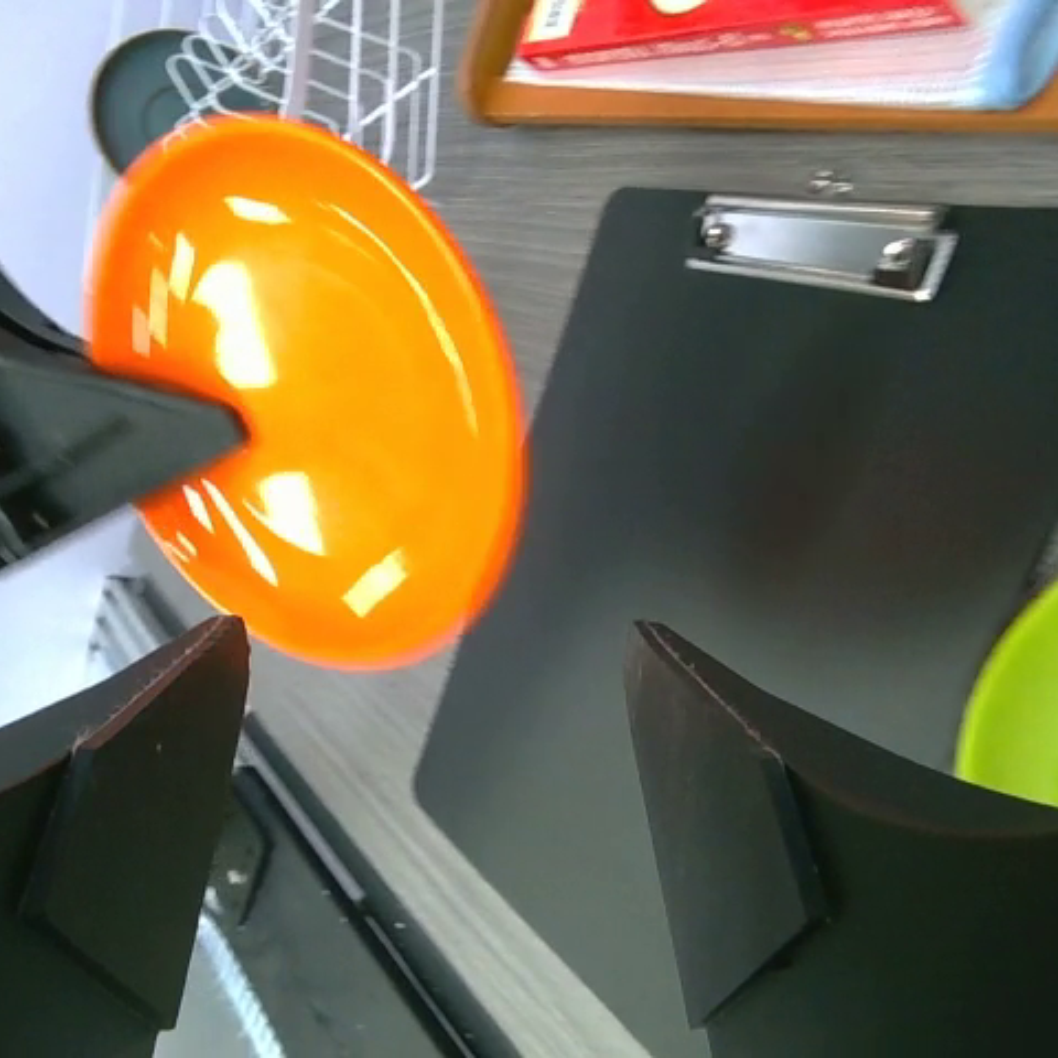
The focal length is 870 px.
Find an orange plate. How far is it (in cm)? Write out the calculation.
Position in the image: (276, 281)
Edges: (223, 120), (401, 662)
Size in the image = √((401 - 223)² + (662 - 120)²) = 570 px
True size ≈ 14.5 cm
Depth = focal length · true size / size in the image = 870 · 14.5 / 570 = 22.1 cm
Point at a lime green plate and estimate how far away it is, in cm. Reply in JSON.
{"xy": [1054, 732], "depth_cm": 21.4}
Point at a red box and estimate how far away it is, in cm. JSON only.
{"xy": [594, 38], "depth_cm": 34.2}
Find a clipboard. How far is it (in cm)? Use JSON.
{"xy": [821, 413], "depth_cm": 29.0}
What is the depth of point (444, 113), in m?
0.49
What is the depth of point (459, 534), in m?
0.22
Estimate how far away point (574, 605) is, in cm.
36.8
